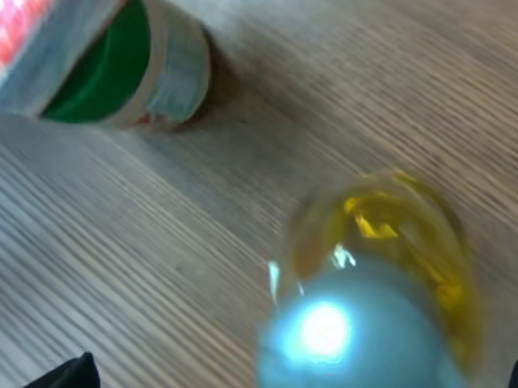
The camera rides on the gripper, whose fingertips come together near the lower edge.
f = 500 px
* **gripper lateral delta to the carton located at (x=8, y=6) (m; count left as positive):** +0.090
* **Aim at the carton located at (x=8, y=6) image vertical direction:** up
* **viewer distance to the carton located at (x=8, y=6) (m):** 0.151
